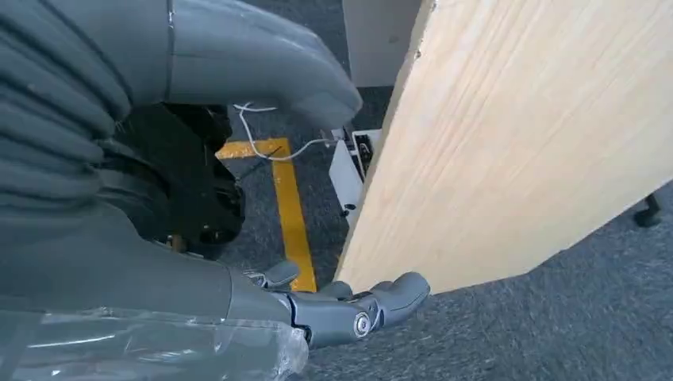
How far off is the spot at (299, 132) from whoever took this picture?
45 in
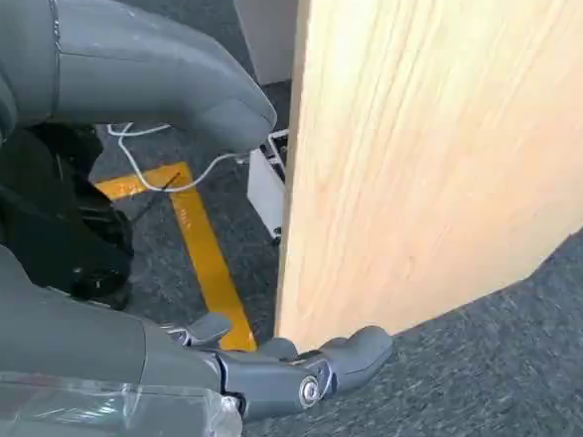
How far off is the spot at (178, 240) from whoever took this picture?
36 in
